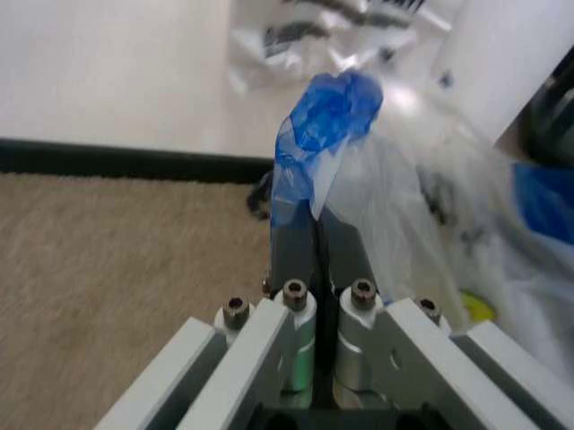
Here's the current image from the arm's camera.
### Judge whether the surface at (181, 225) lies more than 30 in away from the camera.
no

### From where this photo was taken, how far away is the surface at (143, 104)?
Somewhere near 0.427 m.

